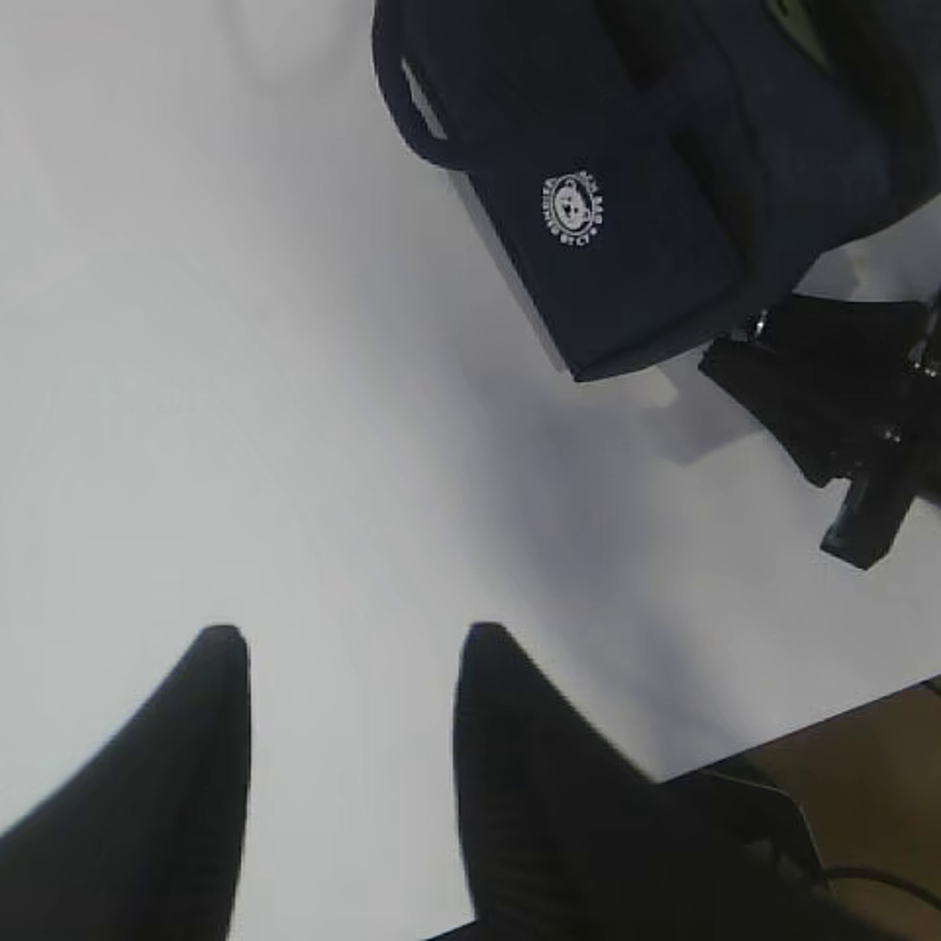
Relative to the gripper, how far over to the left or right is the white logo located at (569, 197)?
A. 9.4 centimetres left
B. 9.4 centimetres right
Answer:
B
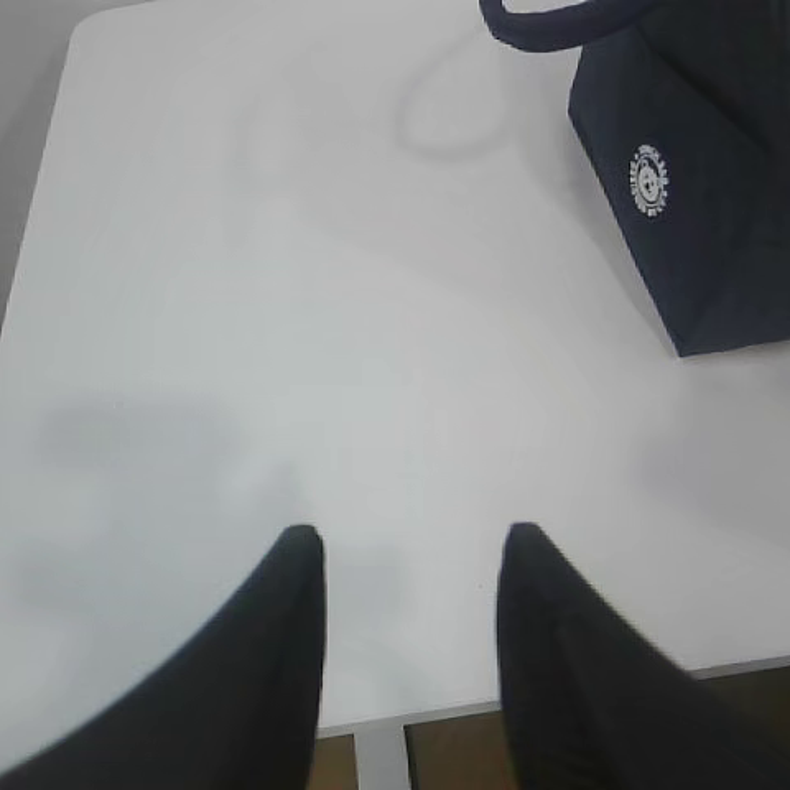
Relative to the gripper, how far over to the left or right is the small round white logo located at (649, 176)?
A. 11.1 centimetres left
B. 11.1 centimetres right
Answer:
B
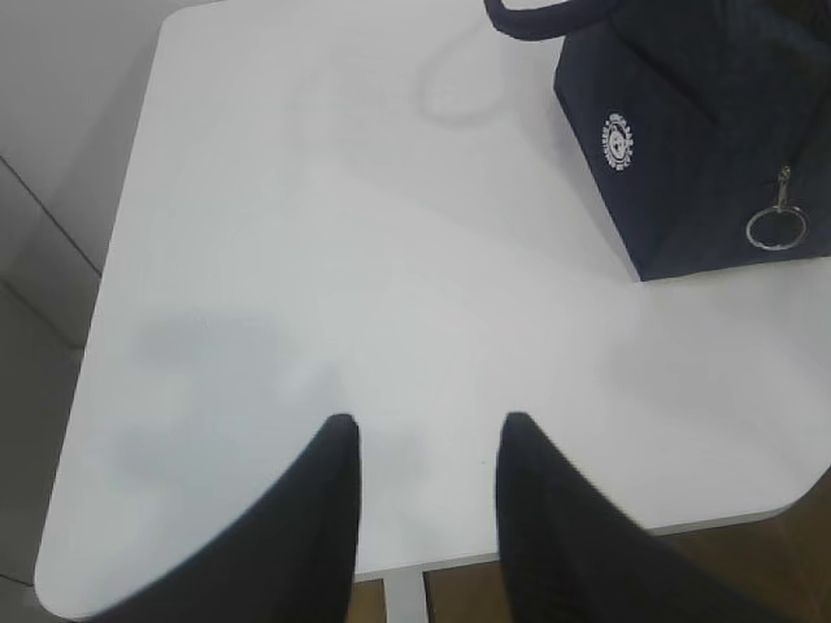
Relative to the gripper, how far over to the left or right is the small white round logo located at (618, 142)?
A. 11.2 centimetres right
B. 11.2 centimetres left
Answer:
A
